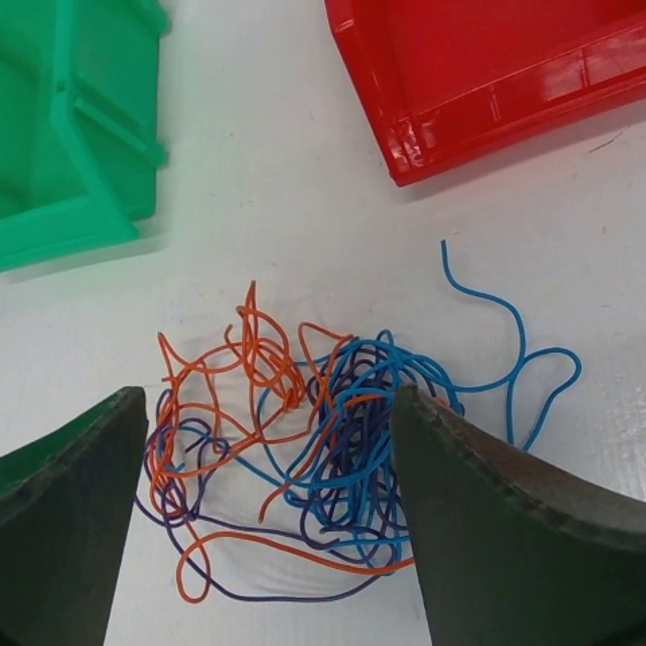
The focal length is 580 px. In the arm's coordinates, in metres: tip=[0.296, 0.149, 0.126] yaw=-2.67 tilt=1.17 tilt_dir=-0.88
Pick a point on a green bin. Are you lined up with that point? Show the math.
Green bin: pixel (32, 160)
Spot straight below the gripper: (375, 420)
Offset right in the image ≈ -0.229 m
Offset up in the image ≈ 0.176 m
Image right, in the arm's axes = (cos(yaw), sin(yaw)) = (cos(-2.67), sin(-2.67)) = (-0.891, -0.454)
Image up, in the arm's axes = (-sin(yaw), cos(yaw)) = (0.454, -0.891)
Move = offset right × image right + offset up × image up = -0.229 × (-0.891, -0.454) + 0.176 × (0.454, -0.891) = (0.284, -0.053) m
Target = tip + move = (0.296, 0.149) + (0.284, -0.053) = (0.580, 0.096) m
Distance to move = √(0.284² + (-0.053)²) = 0.289 m
Lined up (within 0.02 m)? 0.289 ≥ 0.02, so no
